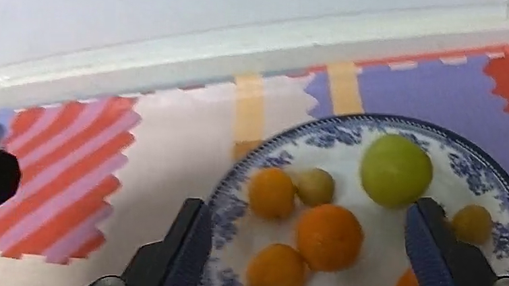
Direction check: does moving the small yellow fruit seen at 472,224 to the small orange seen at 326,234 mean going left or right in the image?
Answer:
left
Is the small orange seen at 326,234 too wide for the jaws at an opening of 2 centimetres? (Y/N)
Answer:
Y.
